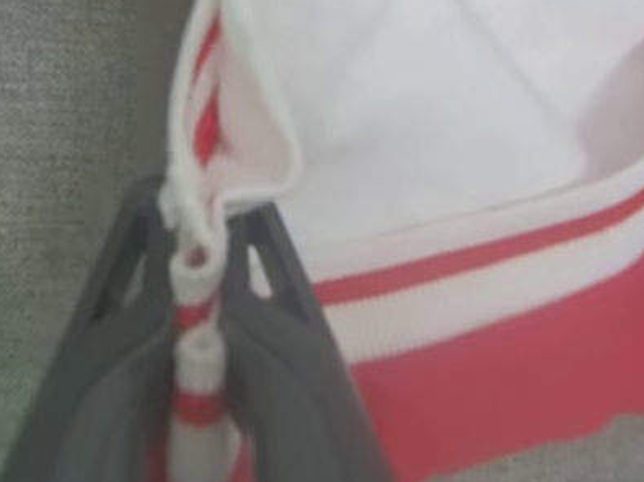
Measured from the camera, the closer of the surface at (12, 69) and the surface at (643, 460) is the surface at (12, 69).
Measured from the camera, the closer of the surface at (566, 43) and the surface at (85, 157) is the surface at (85, 157).
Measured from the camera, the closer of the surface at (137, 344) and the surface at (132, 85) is the surface at (137, 344).
